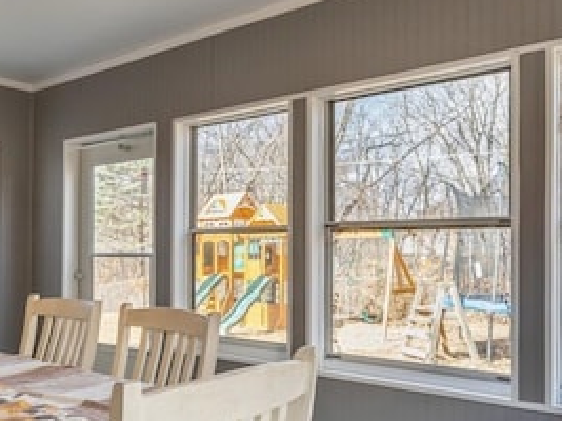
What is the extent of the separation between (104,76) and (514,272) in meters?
2.92

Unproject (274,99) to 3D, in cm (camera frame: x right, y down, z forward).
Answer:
(-5, -57, 337)

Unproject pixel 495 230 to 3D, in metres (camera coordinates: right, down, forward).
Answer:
(0.89, 0.10, 2.76)

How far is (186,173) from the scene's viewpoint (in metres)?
3.80

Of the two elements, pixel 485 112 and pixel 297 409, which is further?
pixel 485 112

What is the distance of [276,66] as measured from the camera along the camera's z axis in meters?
3.39

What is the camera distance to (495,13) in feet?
9.06

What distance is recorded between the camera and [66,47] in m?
3.93

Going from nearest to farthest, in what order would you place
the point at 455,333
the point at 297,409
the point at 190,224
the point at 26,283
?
the point at 297,409 → the point at 455,333 → the point at 190,224 → the point at 26,283

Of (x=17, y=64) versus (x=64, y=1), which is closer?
(x=64, y=1)

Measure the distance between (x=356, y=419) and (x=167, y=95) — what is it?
222 centimetres

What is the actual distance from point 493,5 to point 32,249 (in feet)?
11.5

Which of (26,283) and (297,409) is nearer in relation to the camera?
(297,409)

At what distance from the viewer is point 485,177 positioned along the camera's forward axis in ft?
9.24

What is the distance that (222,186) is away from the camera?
145 inches

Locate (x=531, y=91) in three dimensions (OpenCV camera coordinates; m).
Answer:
(0.97, -0.46, 2.66)

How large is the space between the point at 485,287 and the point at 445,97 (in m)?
0.87

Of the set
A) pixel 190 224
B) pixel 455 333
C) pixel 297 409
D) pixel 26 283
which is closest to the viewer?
pixel 297 409

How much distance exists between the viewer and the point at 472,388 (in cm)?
271

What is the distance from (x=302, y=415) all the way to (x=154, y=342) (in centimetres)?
119

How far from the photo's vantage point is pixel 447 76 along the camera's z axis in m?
2.93

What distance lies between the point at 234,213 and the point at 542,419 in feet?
6.12

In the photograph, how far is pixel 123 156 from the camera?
4.20 meters
